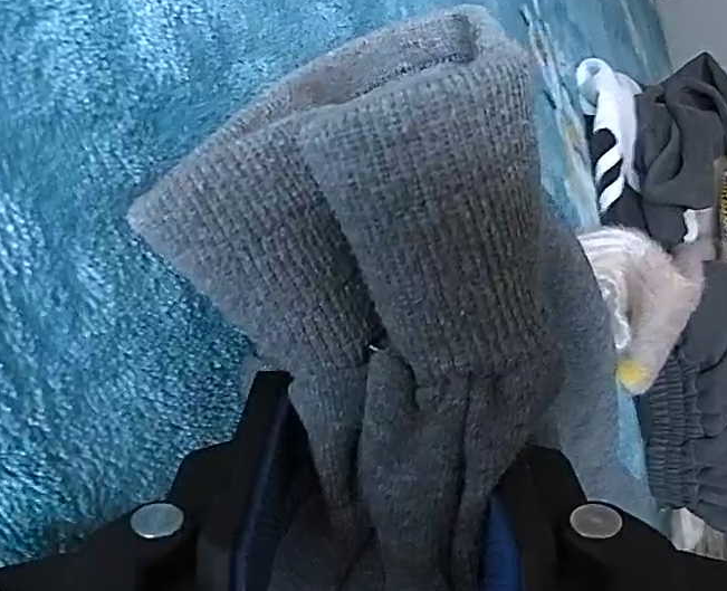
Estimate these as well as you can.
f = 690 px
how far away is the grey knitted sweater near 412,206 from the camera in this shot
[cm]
9.5 centimetres
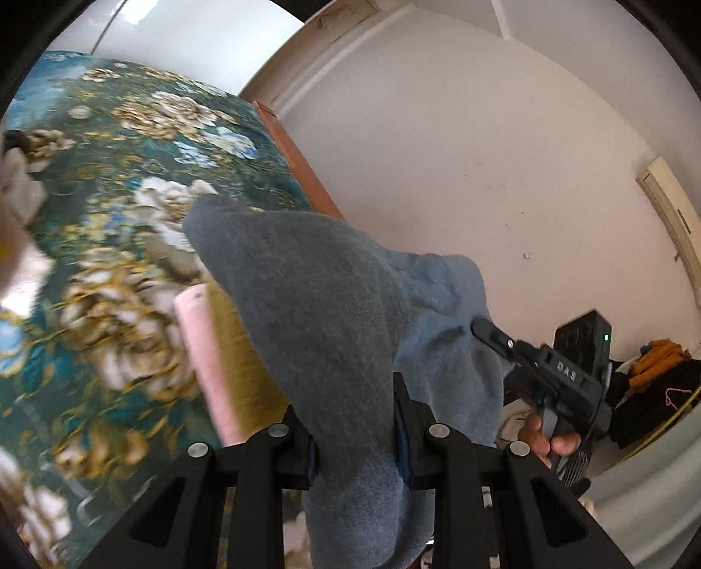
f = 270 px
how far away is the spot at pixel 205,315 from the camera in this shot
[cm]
26.9 centimetres
